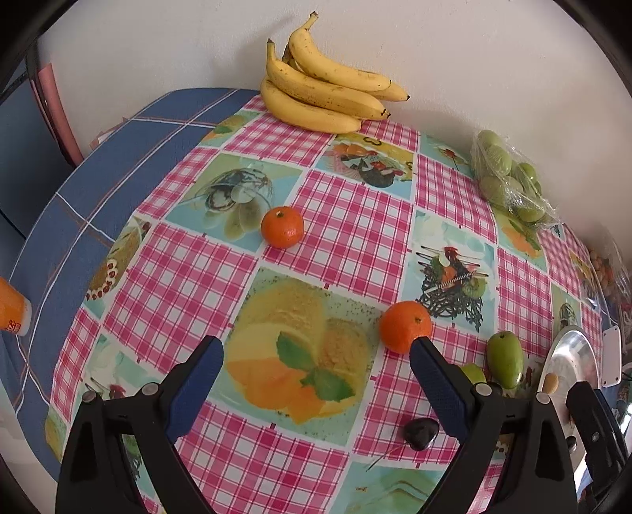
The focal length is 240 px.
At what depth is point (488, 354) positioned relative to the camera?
17.1 cm

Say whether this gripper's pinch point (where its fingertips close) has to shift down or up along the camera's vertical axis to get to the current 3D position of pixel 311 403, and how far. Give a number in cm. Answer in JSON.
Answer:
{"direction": "down", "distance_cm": 6.1}

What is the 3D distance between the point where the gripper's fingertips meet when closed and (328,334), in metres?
0.055

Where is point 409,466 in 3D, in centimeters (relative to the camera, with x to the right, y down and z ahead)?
(7.6, 15.5, 13.6)

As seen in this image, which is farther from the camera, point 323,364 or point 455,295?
point 455,295

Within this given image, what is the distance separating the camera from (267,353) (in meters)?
0.172

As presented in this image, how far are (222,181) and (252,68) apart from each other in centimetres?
30.3

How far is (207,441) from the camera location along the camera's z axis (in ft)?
0.443

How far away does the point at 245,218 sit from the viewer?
224mm

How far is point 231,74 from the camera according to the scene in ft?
1.151

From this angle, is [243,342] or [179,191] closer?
[243,342]

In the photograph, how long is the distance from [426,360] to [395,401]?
3.79 inches

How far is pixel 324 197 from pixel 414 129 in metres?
0.255

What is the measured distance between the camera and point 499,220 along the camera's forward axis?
26.2 centimetres

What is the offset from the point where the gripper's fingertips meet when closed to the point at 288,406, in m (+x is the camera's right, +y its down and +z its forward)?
(-0.019, 0.063, 0.025)

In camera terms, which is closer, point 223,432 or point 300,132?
point 223,432

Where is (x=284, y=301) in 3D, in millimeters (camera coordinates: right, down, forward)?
(-24, 24, 191)

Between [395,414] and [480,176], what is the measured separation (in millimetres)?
324

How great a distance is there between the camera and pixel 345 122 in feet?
0.922

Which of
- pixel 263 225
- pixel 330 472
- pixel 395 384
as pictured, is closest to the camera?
pixel 330 472

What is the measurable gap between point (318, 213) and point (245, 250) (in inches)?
3.15

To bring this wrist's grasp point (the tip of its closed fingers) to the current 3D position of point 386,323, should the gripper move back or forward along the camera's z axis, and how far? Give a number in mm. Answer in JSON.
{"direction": "forward", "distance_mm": 36}

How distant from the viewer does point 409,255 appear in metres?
0.221

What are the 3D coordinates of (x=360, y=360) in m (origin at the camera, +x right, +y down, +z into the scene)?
(0.035, 0.068, 0.176)

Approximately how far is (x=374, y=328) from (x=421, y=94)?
371 millimetres

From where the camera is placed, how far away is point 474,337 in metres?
0.189

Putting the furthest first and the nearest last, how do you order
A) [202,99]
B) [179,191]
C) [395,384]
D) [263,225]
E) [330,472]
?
[202,99] → [179,191] → [263,225] → [395,384] → [330,472]
